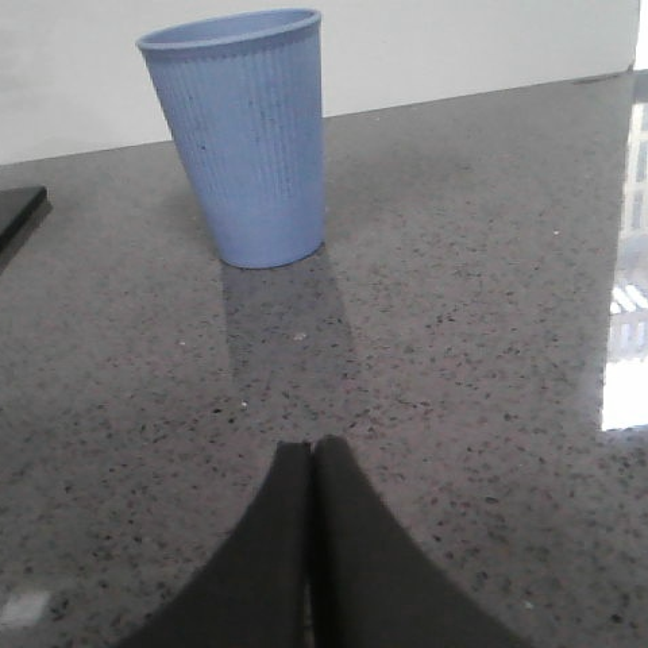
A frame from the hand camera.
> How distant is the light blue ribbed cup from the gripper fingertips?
19.2 cm.
